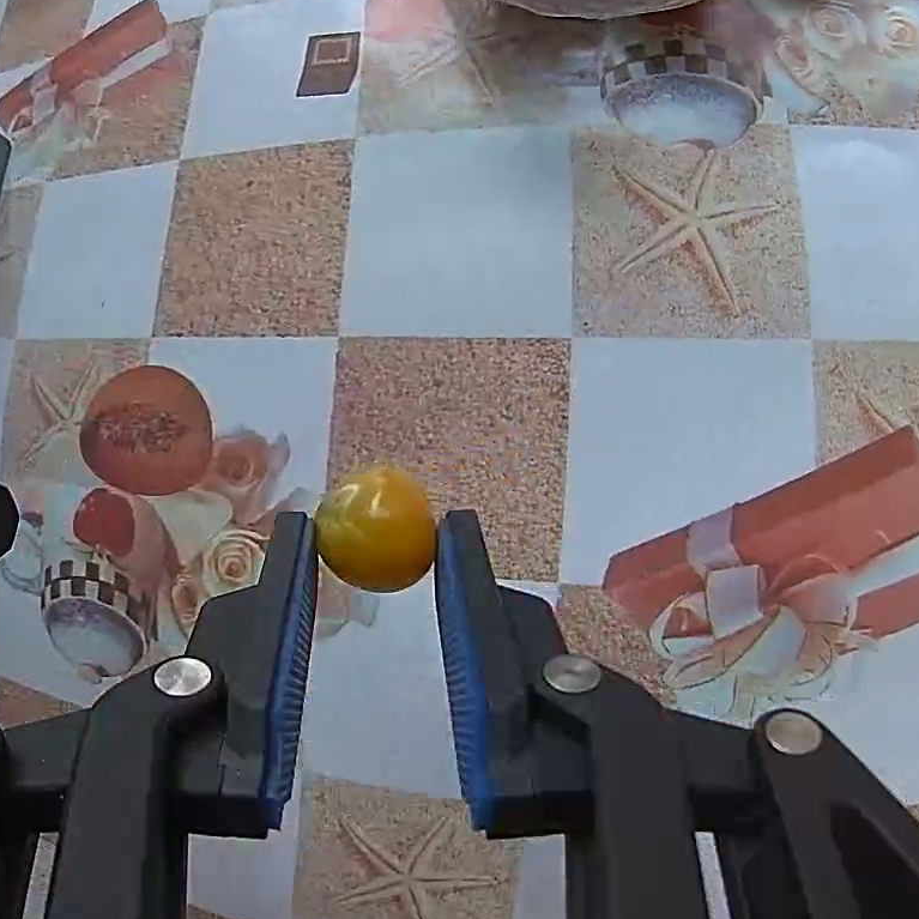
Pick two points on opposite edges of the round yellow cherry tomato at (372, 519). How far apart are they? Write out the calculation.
Actual size: about 2.1 cm
Endpoints: (360, 471), (391, 592)
Size in pixels = sqrt((391 - 360)^2 + (592 - 471)^2) = 125 px
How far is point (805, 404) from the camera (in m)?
0.16
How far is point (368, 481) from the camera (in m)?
0.12
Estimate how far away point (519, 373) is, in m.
0.19
